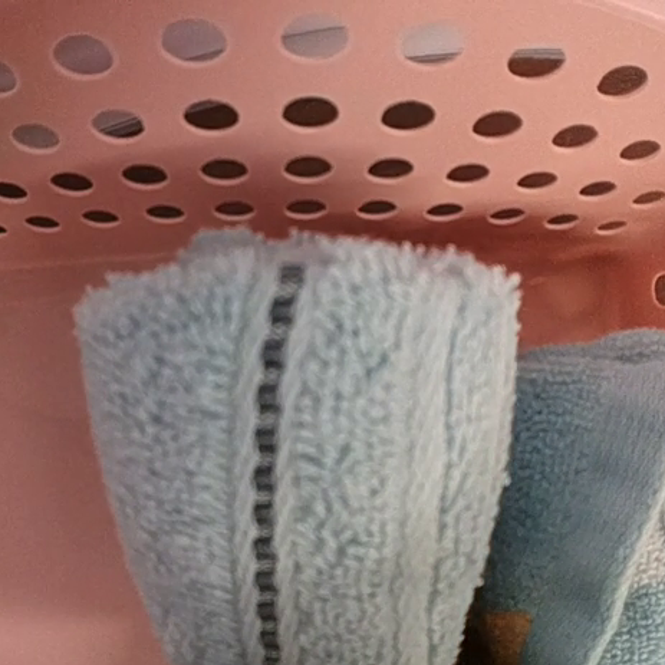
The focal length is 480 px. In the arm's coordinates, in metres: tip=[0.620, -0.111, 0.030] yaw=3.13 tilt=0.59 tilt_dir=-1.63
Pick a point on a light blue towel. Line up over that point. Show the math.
Light blue towel: pixel (596, 434)
Spot straight below the gripper: (316, 609)
Offset right in the picture ≈ 0.042 m
Offset up in the picture ≈ 0.036 m
Picture right, in the arm's axes = (cos(yaw), sin(yaw)) = (cos(3.13), sin(3.13)) = (-1.000, 0.012)
Picture up, in the arm's axes = (-sin(yaw), cos(yaw)) = (-0.012, -1.000)
Move = offset right × picture right + offset up × picture up = 0.042 × (-1.000, 0.012) + 0.036 × (-0.012, -1.000) = (-0.042, -0.035) m
Goal = tip + move = (0.620, -0.111) + (-0.042, -0.035) = (0.578, -0.146) m
Distance to move = √((-0.042)² + (-0.035)²) = 0.055 m
Lined up to begin with (within 0.02 m)? 0.055 ≥ 0.02, so no
